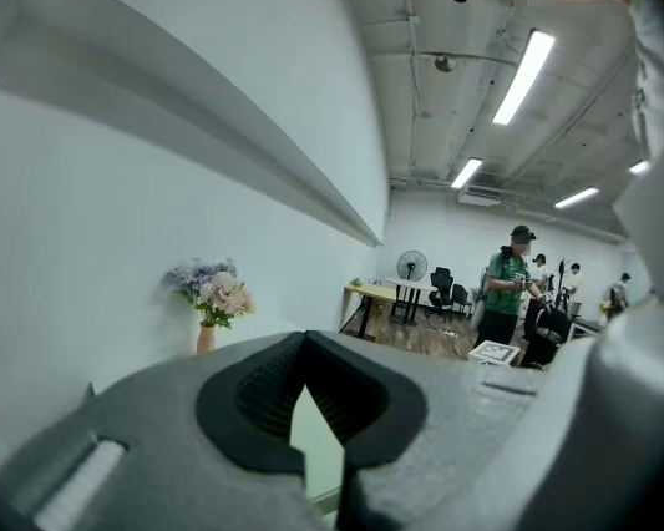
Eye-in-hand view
Q1. Does the camera see the point at (471,254) from a shorter distance than the point at (456,342)?
A1. Nope

Q2. The point at (176,89) — depth in m?
A2. Around 0.24 meters

Q3. Of the point at (338,259) and the point at (409,203), is the latter farther from the camera?
A3. Yep

